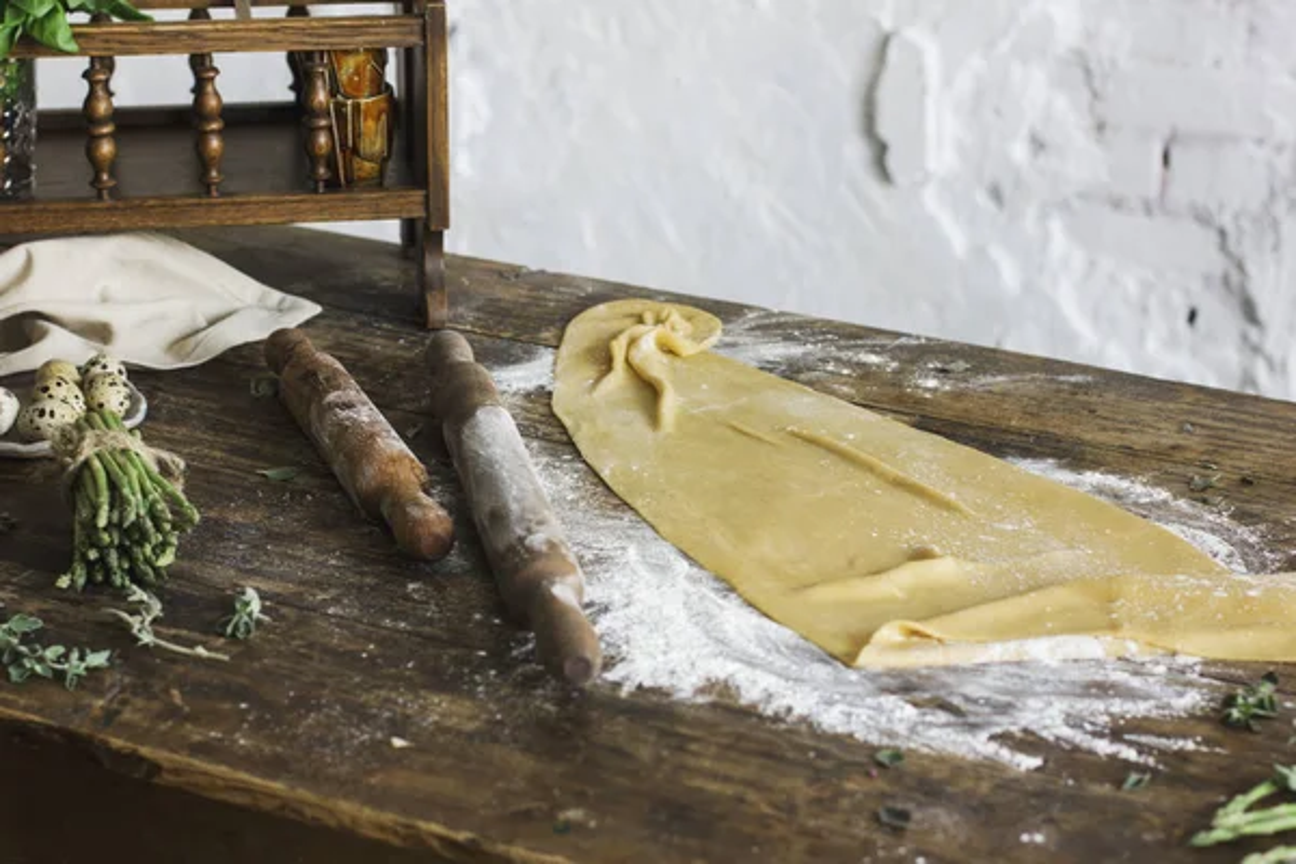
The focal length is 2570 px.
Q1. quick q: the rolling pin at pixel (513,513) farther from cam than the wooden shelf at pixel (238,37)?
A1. No

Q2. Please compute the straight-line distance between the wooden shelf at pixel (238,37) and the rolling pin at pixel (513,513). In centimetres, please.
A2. That's roughly 47.6 cm.

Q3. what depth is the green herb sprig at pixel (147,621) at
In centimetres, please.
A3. Roughly 148.8 cm.

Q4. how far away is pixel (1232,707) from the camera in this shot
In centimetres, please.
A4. Around 142.8 cm.

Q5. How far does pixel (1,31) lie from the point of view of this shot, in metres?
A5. 1.779 m.

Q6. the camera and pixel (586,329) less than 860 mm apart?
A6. No

